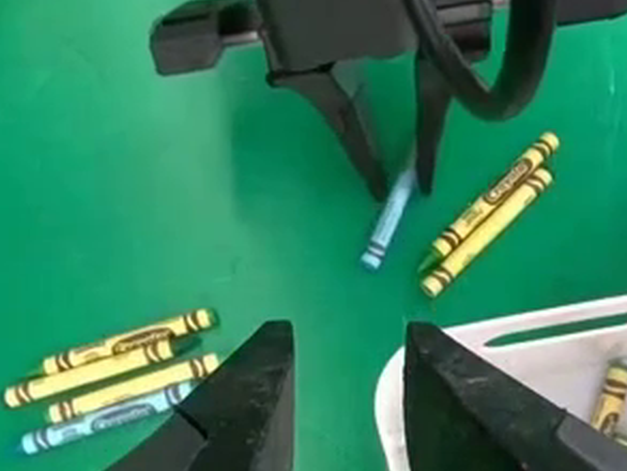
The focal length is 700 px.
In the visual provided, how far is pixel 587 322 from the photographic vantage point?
285 millimetres

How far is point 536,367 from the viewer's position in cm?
26.6

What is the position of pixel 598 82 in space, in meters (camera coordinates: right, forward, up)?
(0.136, 0.334, 0.073)

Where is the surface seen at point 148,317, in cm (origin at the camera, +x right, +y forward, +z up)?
(-7.5, 31.5, -3.7)

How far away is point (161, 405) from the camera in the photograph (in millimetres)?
293

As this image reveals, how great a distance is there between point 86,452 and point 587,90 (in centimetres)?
28.2

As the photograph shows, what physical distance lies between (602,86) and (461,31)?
107mm

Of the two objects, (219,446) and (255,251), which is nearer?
(219,446)

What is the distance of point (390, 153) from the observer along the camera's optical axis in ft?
1.09

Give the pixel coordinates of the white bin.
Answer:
(621,326)

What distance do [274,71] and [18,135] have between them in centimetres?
16.0

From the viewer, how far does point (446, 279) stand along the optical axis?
0.30m

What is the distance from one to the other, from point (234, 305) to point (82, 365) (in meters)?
0.07

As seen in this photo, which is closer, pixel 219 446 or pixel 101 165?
pixel 219 446

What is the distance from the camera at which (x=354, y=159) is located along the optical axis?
1.015 feet

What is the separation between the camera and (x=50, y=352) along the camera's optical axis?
12.34 inches

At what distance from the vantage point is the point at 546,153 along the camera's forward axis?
31.6 centimetres

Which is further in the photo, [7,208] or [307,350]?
[7,208]
